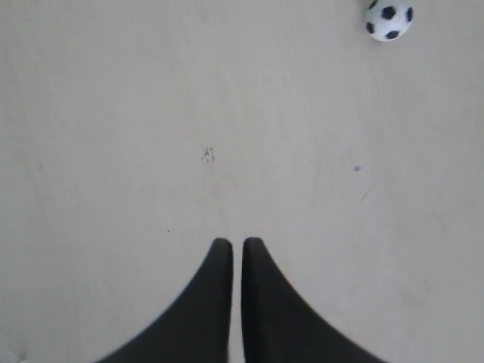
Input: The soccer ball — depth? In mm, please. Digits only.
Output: 314
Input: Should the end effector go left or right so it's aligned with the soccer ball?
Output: right
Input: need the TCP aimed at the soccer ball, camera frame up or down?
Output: up
